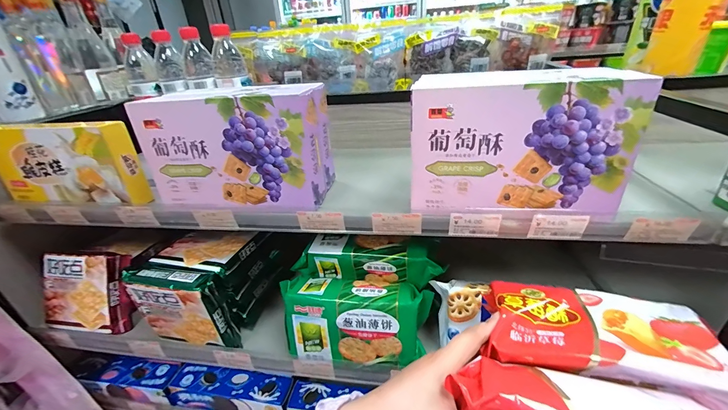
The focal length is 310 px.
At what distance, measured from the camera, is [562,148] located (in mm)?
290

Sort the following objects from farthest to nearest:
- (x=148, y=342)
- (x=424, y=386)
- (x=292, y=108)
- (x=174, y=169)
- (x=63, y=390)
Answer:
(x=63, y=390) → (x=148, y=342) → (x=174, y=169) → (x=292, y=108) → (x=424, y=386)

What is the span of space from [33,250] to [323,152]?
0.499m

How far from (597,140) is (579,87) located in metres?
0.051

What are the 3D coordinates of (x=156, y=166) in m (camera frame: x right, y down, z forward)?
(-0.245, -0.045, 0.371)

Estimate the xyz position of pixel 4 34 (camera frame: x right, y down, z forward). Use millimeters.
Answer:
(-657, -311, 574)

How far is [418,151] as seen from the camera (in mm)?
320

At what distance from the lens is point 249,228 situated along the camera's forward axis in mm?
396

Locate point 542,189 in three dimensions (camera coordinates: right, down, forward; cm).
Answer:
(17.7, -1.5, 31.1)

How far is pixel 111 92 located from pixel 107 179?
0.445 metres

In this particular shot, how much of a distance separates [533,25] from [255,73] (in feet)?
2.137

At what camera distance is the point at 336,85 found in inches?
30.10

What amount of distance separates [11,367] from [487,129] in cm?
70.3

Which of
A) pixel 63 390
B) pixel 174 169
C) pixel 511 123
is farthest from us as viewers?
pixel 63 390

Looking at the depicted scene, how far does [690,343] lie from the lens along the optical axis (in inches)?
9.68

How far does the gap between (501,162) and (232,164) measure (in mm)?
289

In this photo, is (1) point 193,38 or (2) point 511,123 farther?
(1) point 193,38

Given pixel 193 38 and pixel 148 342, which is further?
pixel 193 38

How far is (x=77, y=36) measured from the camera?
0.699 metres

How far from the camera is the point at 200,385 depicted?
0.523 metres

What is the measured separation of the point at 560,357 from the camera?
24.9cm

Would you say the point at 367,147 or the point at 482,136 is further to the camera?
the point at 367,147

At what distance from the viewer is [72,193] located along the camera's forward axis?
41.5 centimetres
